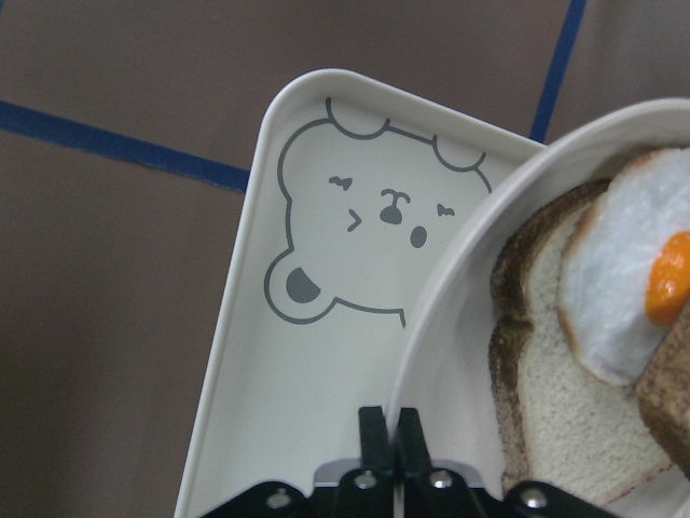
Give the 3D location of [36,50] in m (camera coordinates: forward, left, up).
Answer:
(0.178, 0.113, 0.075)

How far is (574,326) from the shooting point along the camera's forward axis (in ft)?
0.516

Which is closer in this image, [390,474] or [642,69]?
[390,474]

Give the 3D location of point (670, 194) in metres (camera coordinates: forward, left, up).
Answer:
(0.153, -0.098, 0.019)

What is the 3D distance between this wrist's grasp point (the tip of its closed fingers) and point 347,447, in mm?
98

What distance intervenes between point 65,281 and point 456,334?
0.149m

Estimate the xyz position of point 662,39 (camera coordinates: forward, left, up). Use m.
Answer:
(0.290, -0.183, 0.128)

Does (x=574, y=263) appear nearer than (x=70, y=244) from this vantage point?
Yes

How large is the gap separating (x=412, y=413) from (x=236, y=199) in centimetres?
11.6

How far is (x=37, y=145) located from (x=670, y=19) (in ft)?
1.102

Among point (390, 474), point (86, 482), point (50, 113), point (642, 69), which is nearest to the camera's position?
point (390, 474)

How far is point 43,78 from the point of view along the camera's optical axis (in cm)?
18.0

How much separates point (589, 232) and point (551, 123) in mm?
136

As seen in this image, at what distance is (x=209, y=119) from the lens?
20.4 cm

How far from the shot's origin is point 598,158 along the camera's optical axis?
158 mm

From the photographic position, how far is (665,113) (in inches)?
5.92

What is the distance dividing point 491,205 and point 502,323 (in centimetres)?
4.2

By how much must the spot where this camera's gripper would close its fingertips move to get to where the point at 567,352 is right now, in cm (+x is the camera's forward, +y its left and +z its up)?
(0.3, -6.0, 2.8)

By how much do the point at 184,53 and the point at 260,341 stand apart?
0.124 m

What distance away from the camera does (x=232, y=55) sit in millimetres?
204

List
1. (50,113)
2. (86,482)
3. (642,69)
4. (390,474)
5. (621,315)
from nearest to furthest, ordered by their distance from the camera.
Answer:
(390,474)
(621,315)
(50,113)
(86,482)
(642,69)

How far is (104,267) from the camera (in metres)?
0.197

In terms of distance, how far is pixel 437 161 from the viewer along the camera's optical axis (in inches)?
9.66

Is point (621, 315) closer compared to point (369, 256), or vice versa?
point (621, 315)

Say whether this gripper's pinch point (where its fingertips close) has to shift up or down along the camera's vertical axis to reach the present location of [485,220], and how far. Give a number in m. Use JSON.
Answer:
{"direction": "up", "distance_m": 0.070}

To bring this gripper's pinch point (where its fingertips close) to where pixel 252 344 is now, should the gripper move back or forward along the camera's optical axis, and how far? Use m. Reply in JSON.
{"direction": "forward", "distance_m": 0.063}

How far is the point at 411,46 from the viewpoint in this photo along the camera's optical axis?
23.3 centimetres
